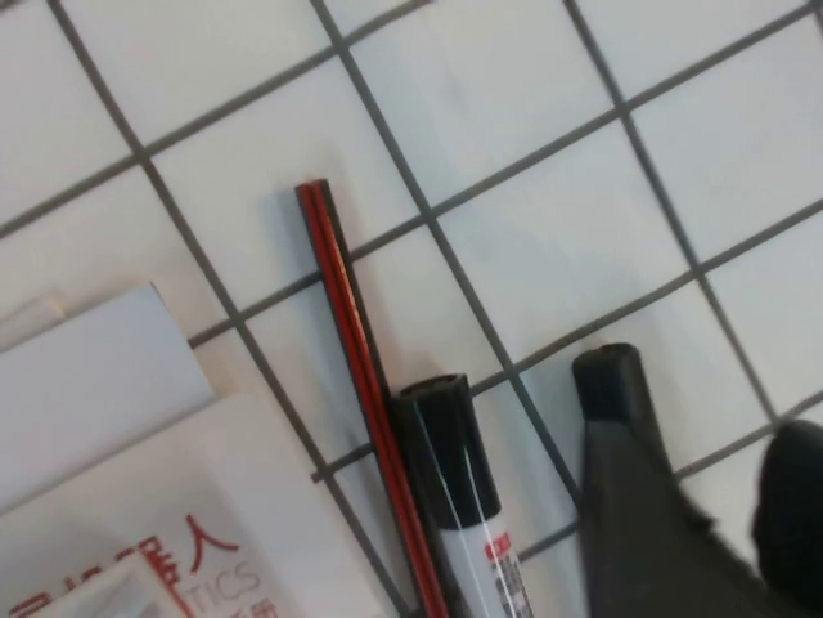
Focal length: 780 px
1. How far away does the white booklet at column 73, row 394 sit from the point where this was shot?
It's roughly 16.8 cm from the lens.
